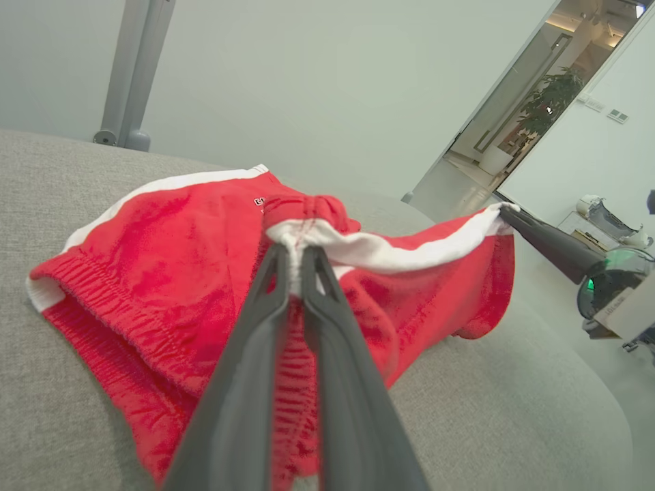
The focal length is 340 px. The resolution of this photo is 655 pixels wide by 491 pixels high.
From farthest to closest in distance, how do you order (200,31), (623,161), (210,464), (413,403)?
(623,161) > (200,31) > (413,403) > (210,464)

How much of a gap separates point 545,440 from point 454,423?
125 millimetres

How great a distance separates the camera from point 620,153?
3.145m

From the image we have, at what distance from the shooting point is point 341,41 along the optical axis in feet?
2.281

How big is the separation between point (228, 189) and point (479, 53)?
973 mm

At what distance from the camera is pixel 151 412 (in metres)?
0.130

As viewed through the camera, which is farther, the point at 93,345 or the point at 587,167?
the point at 587,167

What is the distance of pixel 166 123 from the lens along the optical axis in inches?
23.57

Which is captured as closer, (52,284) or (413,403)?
(52,284)

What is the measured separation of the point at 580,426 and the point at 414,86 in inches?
32.08

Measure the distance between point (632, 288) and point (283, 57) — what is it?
25.18 inches

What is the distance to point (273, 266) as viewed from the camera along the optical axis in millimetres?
90

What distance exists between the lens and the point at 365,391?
0.061 m

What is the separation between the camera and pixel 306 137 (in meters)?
0.823

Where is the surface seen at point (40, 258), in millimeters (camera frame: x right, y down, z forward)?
(-153, 7, 159)

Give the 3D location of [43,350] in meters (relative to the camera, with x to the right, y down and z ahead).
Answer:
(-0.123, 0.046, 0.130)

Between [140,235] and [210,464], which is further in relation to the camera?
[140,235]

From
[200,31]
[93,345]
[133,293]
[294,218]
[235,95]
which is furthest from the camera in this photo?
[235,95]

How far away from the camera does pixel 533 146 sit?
363.2 centimetres

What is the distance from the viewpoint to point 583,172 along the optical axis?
3.328 meters

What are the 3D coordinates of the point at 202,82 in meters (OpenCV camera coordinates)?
(-0.232, -0.305, 0.587)

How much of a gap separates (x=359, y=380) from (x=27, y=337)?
0.153 metres

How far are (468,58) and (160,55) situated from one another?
32.33 inches
